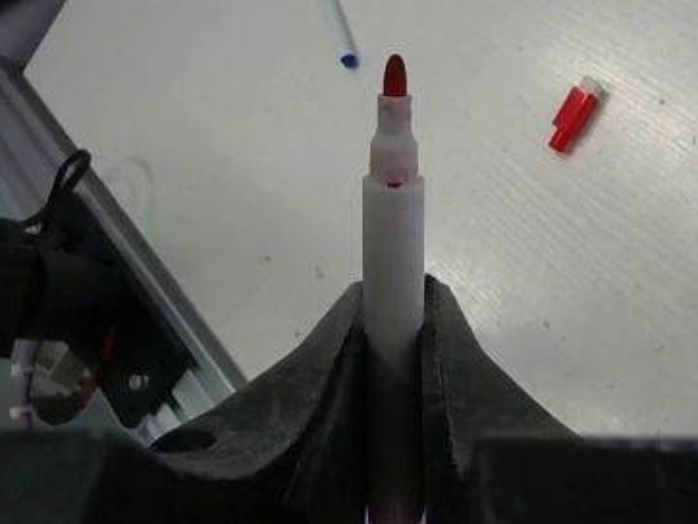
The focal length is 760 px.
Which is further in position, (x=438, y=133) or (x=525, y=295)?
(x=438, y=133)

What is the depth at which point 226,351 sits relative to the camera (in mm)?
515

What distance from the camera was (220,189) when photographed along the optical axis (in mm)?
537

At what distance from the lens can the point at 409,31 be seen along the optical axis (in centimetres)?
45.9

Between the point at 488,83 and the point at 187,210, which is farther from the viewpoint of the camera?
the point at 187,210

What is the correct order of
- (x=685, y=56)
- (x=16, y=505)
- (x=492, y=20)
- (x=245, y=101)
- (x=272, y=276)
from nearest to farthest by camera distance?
(x=16, y=505) → (x=685, y=56) → (x=492, y=20) → (x=272, y=276) → (x=245, y=101)

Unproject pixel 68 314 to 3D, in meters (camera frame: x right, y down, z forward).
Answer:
(-0.185, 0.034, 0.527)

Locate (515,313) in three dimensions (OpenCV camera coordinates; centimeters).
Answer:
(8.8, 2.7, 39.6)

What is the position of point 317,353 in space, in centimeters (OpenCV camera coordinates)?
(-0.4, 1.2, 10.5)

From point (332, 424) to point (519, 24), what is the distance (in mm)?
379

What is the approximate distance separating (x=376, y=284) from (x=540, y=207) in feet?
0.977

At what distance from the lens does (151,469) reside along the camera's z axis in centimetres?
3.7

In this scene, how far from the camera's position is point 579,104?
0.375 meters

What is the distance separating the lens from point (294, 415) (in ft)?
0.278

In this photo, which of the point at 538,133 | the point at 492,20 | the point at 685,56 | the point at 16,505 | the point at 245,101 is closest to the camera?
the point at 16,505

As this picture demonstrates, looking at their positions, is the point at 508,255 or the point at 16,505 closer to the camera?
the point at 16,505

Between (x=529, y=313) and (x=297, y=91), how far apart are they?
0.222 meters

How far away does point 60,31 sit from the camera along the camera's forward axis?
2.230ft

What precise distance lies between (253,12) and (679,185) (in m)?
0.329

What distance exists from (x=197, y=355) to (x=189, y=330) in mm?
18

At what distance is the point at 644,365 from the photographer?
35.3 cm

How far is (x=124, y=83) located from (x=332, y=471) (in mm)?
599

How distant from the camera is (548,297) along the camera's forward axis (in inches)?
15.21
